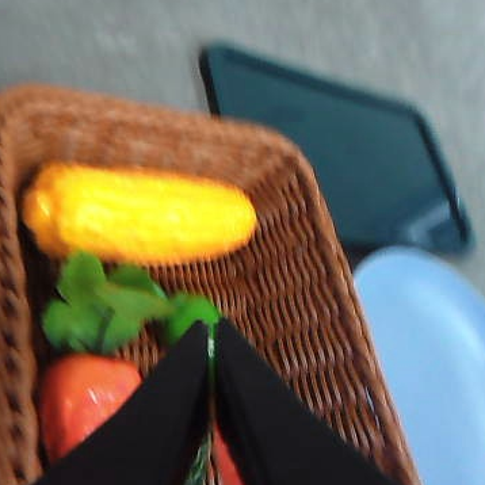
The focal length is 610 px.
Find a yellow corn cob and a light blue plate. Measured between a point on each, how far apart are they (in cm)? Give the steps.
Yellow corn cob: at (122, 214), depth ~ 27.6 cm
Light blue plate: at (462, 389), depth ~ 45.3 cm
Offset across the image ~ 26.0 cm
Depth offset = 45.3 - 27.6 = 17.7 cm
Distance = sqrt(offset across the image**2 + depth offset**2) = sqrt(26.0**2 + 17.7**2) = 31.5 cm
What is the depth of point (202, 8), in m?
0.497
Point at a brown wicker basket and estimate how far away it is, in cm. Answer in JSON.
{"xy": [285, 287], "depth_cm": 35.1}
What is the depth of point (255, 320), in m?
0.353
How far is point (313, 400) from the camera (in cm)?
32.6
